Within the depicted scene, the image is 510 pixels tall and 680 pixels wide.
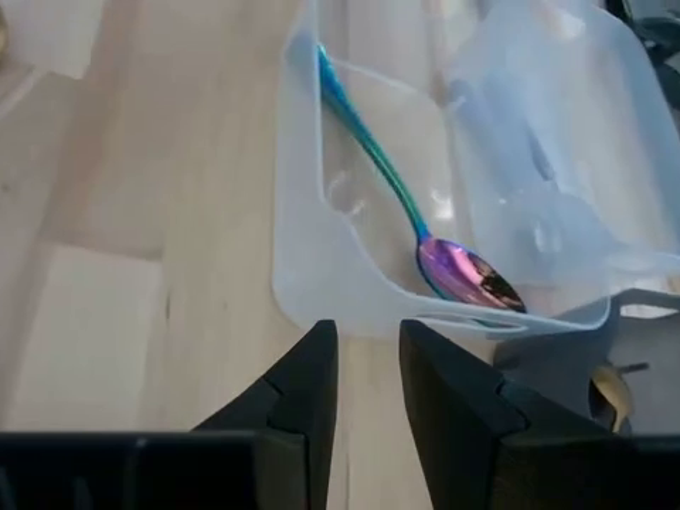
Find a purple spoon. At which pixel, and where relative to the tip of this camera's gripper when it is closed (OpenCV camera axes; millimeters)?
(465, 272), offset (53, -10, 122)

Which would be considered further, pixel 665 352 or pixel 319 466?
pixel 665 352

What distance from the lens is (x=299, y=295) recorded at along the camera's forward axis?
8.54 inches

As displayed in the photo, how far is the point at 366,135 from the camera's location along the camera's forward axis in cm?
26.4

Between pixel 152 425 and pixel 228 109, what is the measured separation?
0.16m

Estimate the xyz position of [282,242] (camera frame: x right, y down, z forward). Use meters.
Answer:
(-0.028, -0.006, 0.226)

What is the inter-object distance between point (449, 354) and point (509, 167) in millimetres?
294

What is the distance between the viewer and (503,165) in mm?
345

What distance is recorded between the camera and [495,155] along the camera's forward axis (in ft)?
1.13

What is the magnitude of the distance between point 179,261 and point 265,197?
0.06 metres

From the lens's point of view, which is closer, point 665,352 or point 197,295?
point 197,295

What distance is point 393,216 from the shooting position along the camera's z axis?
27.1cm

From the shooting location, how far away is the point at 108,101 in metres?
0.21

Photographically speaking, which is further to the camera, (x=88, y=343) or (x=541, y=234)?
(x=541, y=234)

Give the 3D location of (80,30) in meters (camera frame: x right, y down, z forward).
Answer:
(-0.121, -0.105, 0.212)

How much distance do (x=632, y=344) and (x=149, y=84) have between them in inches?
12.80

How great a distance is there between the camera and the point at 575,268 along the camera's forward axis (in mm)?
345

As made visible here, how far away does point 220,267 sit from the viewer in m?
0.21
